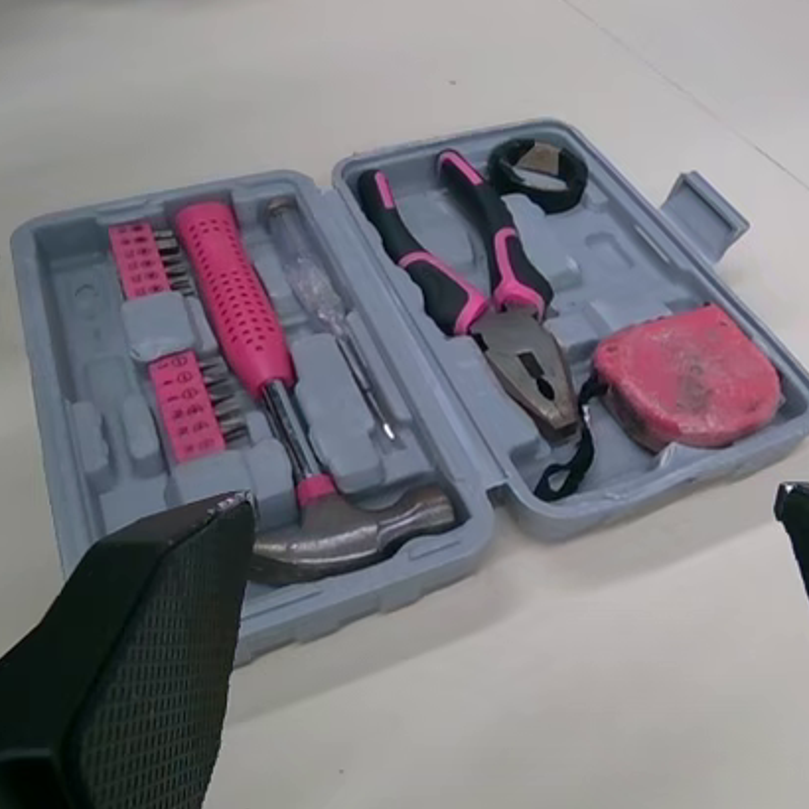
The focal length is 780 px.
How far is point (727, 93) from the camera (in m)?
0.435
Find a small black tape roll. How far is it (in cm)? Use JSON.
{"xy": [515, 156], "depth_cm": 35.8}
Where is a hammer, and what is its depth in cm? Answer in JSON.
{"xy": [342, 537], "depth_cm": 22.8}
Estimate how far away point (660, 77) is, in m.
0.440
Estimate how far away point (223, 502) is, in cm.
9.5
